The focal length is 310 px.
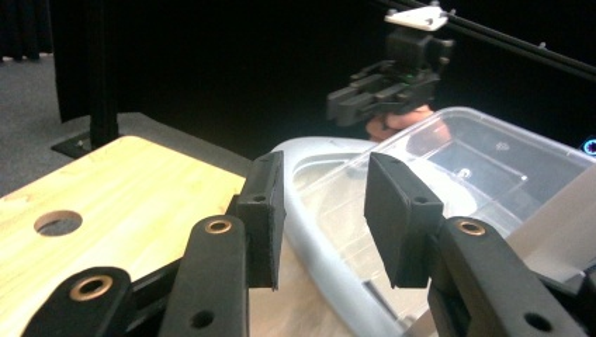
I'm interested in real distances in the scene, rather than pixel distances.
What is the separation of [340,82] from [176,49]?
0.739 metres

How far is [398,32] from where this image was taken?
31.5cm

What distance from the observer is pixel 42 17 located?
6.259 feet

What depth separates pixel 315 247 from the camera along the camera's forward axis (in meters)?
0.140

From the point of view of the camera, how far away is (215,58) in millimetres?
1306

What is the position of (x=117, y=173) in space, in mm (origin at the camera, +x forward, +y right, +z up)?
(504, -300, -8)

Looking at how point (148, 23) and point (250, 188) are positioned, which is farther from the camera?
point (148, 23)

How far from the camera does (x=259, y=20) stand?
118.3cm

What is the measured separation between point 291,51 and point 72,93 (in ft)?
3.041

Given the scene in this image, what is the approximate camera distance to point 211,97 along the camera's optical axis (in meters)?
1.401

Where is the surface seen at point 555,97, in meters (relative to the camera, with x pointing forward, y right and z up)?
(1.034, 0.881, 0.244)

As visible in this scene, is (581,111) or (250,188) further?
(581,111)

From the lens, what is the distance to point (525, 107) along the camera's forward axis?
1.070 m

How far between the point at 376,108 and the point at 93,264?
0.369 metres

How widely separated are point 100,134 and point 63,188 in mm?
1116

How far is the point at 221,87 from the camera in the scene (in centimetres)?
136.0

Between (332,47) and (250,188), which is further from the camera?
(332,47)
